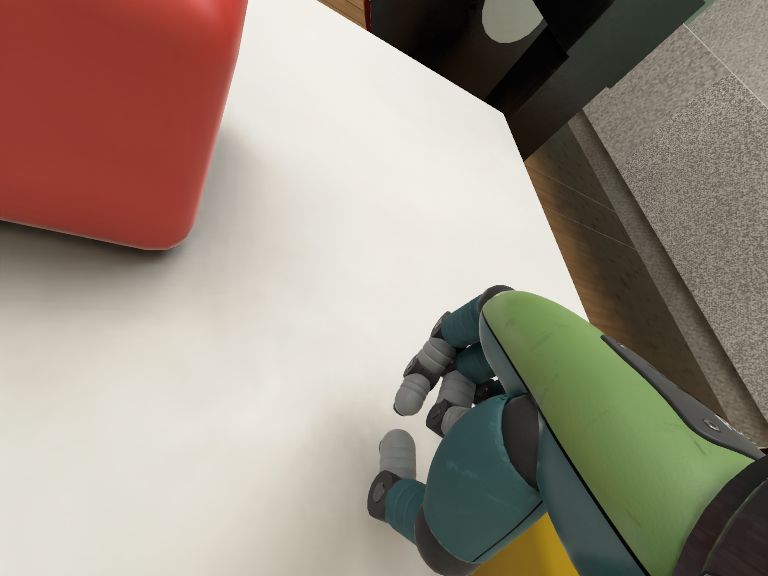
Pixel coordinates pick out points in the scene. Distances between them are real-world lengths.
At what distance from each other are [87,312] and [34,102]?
87 mm

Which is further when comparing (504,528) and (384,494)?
(384,494)

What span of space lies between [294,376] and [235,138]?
172mm

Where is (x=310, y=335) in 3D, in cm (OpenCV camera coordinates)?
(-4.3, 2.8, 21.6)

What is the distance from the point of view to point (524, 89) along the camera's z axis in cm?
62.5

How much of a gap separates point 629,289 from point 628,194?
523mm

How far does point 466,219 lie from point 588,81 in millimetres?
424

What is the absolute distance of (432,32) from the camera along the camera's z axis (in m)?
0.788

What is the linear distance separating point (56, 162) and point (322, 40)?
0.342 m

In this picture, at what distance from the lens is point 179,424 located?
0.161 metres

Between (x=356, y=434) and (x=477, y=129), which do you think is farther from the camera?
(x=477, y=129)

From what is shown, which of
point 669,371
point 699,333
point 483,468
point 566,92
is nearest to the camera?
point 483,468

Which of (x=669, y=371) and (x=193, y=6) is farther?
(x=669, y=371)

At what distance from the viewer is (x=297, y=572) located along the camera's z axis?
15.8cm

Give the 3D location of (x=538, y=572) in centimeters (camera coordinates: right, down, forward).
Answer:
(6.9, 12.7, 16.6)

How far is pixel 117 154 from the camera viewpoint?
0.131 m

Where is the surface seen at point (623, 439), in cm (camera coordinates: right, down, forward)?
(4.5, 2.8, 7.0)

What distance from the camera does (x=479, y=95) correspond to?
0.923 meters

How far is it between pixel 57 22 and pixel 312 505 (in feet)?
0.635

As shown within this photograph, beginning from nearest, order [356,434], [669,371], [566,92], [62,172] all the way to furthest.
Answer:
[62,172] → [356,434] → [566,92] → [669,371]

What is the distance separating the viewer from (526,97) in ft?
2.027

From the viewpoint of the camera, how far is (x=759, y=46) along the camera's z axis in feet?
5.683

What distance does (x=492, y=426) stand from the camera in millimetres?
92
